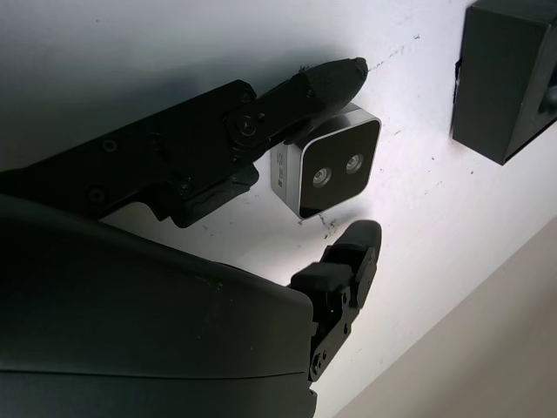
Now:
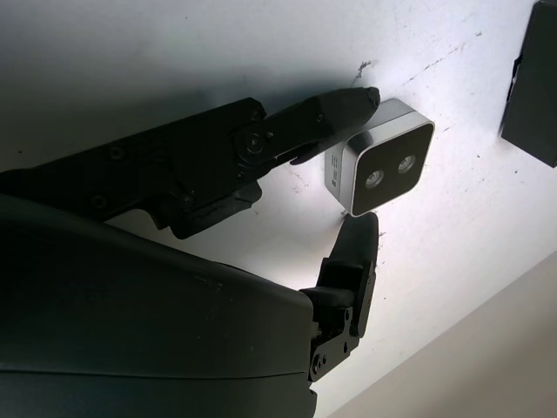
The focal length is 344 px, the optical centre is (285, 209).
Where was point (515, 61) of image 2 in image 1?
[456, 63]
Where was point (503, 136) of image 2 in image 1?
[454, 137]
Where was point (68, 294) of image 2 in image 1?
on the gripper
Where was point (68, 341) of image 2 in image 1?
on the gripper
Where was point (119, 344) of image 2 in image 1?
on the gripper
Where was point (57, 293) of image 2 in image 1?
on the gripper
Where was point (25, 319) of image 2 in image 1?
on the gripper
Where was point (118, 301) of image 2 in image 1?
on the gripper
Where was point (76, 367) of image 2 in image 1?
on the gripper
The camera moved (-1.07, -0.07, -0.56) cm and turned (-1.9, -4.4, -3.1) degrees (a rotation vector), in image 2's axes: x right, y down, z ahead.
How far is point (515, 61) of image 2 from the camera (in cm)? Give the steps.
In image 1: (456, 63)
Lens distortion: small
With the camera's turn undone = (456, 63) rotated by (1.9, 4.4, 3.1) degrees = (502, 53)
Shift in x = 502 - 515 = -13 px
Pixels from centre = 502 - 285 = 217 px
Depth = (focal length * move right - pixels from centre * move ahead) / shift = (344 * (-1.07) - 217 * (-0.56)) / (-13) = (-368.08 - (-121.52)) / (-13) = -246.56 / (-13) = 19.0 cm
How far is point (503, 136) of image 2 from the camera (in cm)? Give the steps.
In image 1: (454, 137)
Lens distortion: small
With the camera's turn undone = (454, 137) rotated by (1.9, 4.4, 3.1) degrees = (494, 132)
Shift in x = 494 - 503 = -9 px, too small to triangulate
Estimated depth ≈ 22.3 cm
